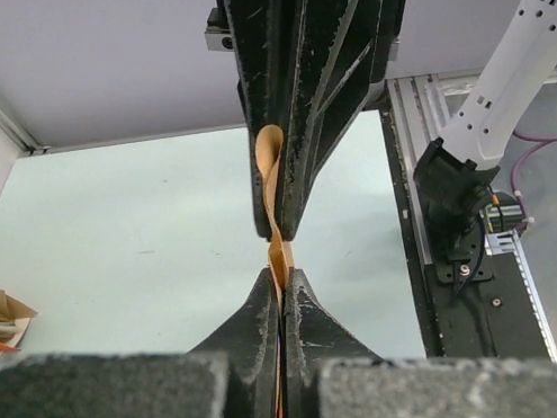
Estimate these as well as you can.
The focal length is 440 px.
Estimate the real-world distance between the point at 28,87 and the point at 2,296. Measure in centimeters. 41.8 cm
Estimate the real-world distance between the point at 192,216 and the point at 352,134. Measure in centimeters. 30.1 cm
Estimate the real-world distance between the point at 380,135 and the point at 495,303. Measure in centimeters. 33.1 cm
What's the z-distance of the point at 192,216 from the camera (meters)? 0.710 m
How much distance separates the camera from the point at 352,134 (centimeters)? 75.1 cm
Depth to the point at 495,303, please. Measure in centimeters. 53.4 cm
